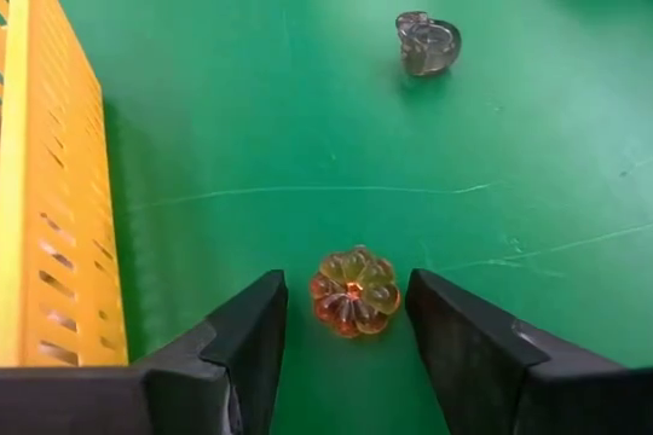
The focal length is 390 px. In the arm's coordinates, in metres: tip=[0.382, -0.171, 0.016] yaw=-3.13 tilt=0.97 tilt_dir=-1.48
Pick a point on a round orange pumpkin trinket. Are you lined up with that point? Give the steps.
Round orange pumpkin trinket: at (353, 291)
Going straight down, the gripper lands at: (348, 289)
Gap right in the picture: about 0.001 m
Gap up in the picture: about -0.001 m
Picture right, in the arm's axes = (cos(yaw), sin(yaw)) = (cos(-3.13), sin(-3.13)) = (-1.000, -0.012)
Picture up, in the arm's axes = (-sin(yaw), cos(yaw)) = (0.012, -1.000)
Move = gap right * picture right + gap up * picture up = 0.001 * (-1.000, -0.012) + (-0.001) * (0.012, -1.000) = (-0.001, 0.001) m
Target = tip + move = (0.382, -0.171) + (-0.001, 0.001) = (0.381, -0.170) m
Distance to move = sqrt((-0.001)^2 + 0.001^2) = 0.001 m
Lined up (within 0.02 m)? 0.001 < 0.02, so yes
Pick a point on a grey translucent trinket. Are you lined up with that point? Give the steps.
Grey translucent trinket: at (427, 44)
Going straight down, the gripper lands at: (348, 289)
Gap right in the picture: about 0.033 m
Gap up in the picture: about 0.083 m
Picture right, in the arm's axes = (cos(yaw), sin(yaw)) = (cos(-3.13), sin(-3.13)) = (-1.000, -0.012)
Picture up, in the arm's axes = (-sin(yaw), cos(yaw)) = (0.012, -1.000)
Move = gap right * picture right + gap up * picture up = 0.033 * (-1.000, -0.012) + 0.083 * (0.012, -1.000) = (-0.032, -0.083) m
Target = tip + move = (0.382, -0.171) + (-0.032, -0.083) = (0.350, -0.254) m
Distance to move = sqrt((-0.032)^2 + (-0.083)^2) = 0.089 m
Lined up (within 0.02 m)? 0.089 >= 0.02, so no
